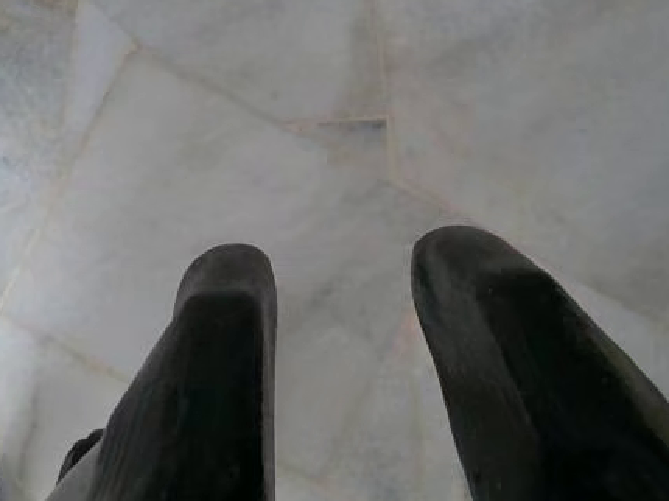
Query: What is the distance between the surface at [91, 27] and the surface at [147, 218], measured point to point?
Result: Roughly 21.5 cm in a straight line.
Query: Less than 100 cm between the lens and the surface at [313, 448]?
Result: yes
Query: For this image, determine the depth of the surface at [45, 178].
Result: Close to 62.9 cm.
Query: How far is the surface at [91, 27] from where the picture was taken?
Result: It's about 64.3 cm away.
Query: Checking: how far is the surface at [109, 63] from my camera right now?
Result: Close to 64.3 cm.
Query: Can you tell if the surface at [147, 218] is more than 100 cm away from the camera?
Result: no
